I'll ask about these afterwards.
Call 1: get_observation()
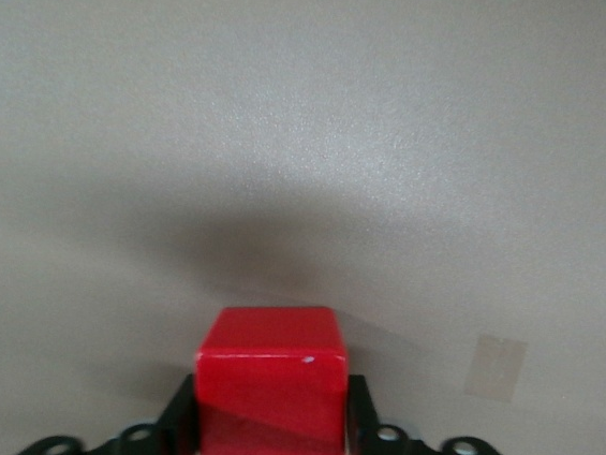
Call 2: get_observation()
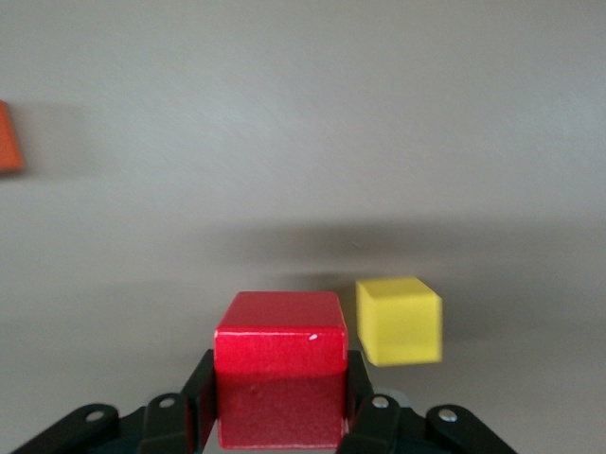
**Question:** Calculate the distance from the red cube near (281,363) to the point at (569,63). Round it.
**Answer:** About 0.31 m

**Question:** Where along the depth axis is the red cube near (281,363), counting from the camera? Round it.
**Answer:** About 0.14 m

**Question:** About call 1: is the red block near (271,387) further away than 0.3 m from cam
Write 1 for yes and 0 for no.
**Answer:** 0

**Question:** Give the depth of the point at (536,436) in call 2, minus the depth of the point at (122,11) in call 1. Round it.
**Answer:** 0.16 m

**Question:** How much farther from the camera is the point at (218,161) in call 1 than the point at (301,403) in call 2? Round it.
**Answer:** 0.03 m

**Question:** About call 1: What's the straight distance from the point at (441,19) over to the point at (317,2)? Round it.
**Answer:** About 0.05 m

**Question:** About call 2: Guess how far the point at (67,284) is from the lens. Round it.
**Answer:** About 0.29 m

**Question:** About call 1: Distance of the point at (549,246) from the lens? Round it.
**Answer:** About 0.18 m

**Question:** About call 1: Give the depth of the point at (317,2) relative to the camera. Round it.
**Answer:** About 0.17 m

